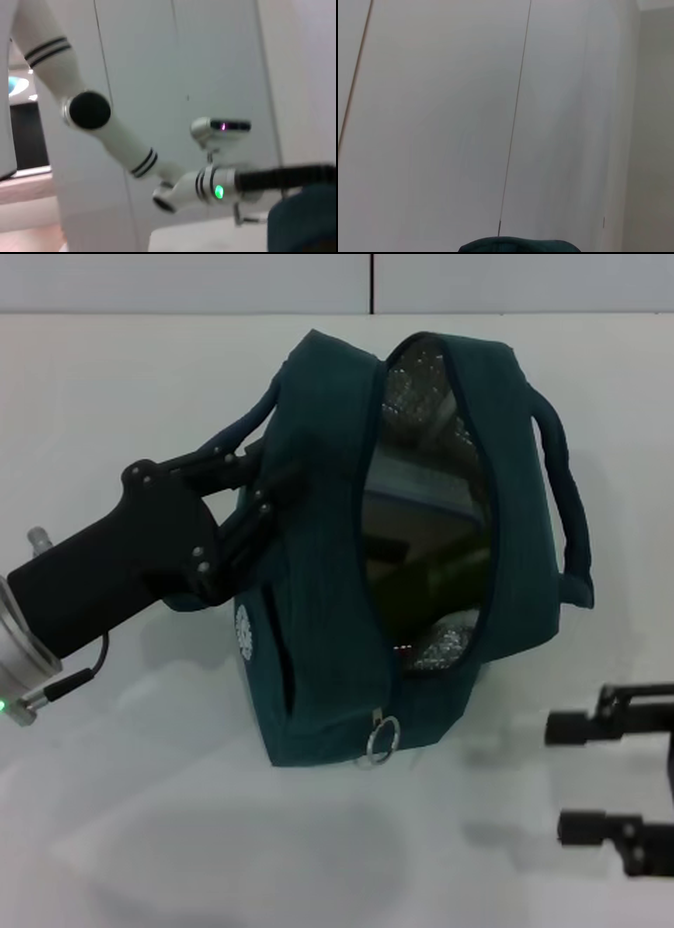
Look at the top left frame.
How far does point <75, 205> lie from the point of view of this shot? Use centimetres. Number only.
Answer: 168.5
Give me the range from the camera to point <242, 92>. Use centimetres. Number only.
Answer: 150.3
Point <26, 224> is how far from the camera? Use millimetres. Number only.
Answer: 3564
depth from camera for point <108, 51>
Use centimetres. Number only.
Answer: 152.4
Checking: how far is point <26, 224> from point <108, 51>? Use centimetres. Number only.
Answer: 282.3
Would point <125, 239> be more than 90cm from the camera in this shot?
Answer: Yes.
